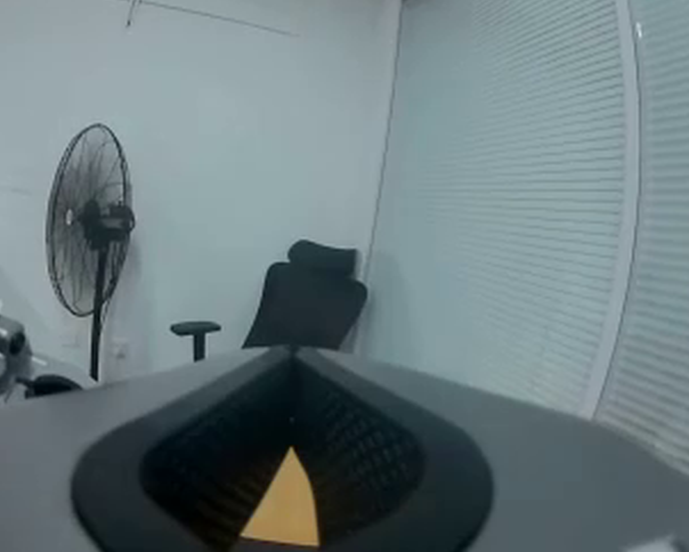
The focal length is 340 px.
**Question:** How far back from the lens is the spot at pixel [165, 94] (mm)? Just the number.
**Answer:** 1342

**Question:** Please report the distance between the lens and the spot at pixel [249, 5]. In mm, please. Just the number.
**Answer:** 1358

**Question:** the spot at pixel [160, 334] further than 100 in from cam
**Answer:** No

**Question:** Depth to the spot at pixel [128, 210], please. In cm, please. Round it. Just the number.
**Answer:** 124

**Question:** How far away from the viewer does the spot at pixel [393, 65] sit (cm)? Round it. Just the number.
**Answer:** 143

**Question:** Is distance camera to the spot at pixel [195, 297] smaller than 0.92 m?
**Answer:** No

